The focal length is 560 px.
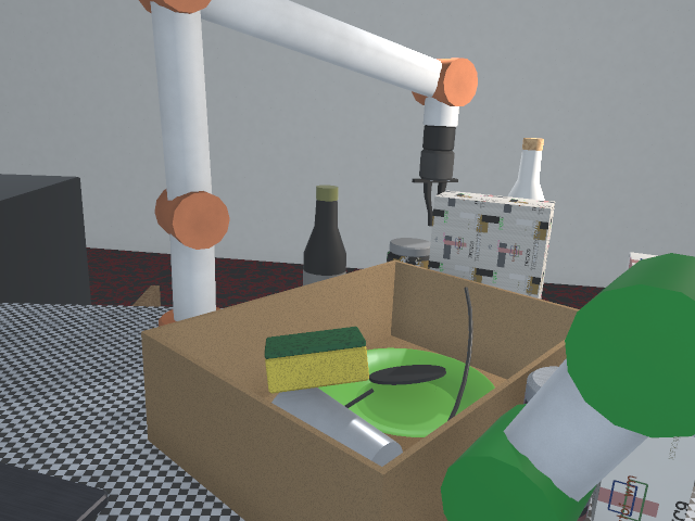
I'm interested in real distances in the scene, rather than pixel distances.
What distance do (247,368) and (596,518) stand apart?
1.248 feet

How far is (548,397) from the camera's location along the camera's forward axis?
0.312 metres

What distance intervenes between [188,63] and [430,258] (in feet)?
1.342

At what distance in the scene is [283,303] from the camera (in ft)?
2.180

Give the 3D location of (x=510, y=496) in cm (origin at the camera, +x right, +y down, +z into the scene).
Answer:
(9.2, 13.3, 31.4)

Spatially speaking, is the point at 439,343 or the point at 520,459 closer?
the point at 520,459

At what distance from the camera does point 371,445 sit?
1.501 feet

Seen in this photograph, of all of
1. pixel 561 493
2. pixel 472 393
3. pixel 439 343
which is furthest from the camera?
pixel 439 343

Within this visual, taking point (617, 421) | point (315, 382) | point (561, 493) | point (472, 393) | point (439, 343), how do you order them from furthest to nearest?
point (439, 343), point (472, 393), point (315, 382), point (561, 493), point (617, 421)

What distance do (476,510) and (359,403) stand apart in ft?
1.050

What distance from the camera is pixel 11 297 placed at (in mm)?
1326

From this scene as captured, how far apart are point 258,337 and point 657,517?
0.420 metres

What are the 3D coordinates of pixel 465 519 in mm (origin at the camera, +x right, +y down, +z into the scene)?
(71, 157, 337)

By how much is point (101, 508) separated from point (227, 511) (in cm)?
10.5

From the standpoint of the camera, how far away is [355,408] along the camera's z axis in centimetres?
62.9

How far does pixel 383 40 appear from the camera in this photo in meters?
0.837

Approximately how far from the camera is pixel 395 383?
0.631 m

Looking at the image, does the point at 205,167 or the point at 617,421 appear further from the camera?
the point at 205,167

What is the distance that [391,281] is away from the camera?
2.689ft

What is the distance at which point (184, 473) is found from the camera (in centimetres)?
52.2

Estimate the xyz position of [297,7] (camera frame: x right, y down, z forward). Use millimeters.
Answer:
(-68, -341, 749)

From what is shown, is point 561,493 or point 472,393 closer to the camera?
point 561,493
